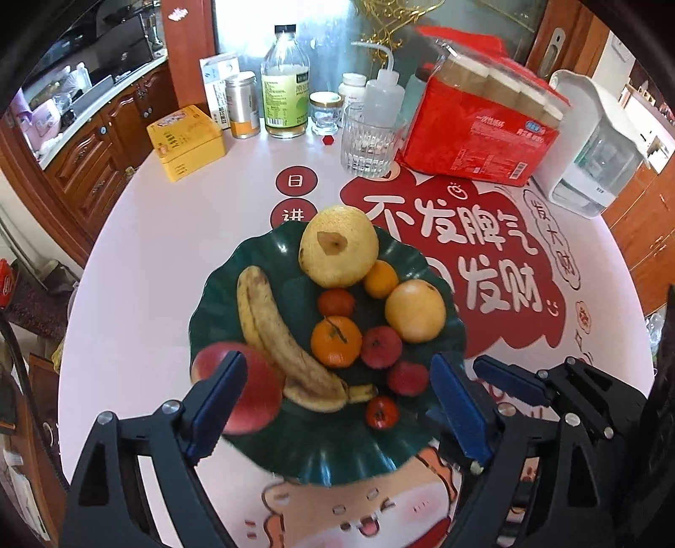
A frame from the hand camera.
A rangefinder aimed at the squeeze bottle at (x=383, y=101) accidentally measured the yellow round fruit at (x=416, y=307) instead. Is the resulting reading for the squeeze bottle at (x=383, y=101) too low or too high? too low
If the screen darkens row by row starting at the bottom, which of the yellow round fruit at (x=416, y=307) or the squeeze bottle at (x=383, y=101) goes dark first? the yellow round fruit
